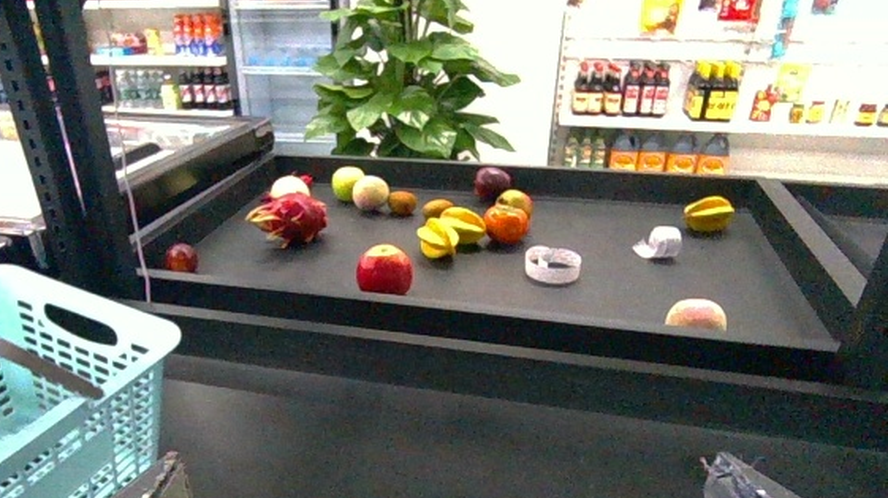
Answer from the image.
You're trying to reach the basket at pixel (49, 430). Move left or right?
My answer: left.

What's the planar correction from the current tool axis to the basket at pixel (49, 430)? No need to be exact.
It's 0.24 m left and 0.22 m down in the gripper's frame.

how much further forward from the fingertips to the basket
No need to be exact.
Approximately 0.27 m.

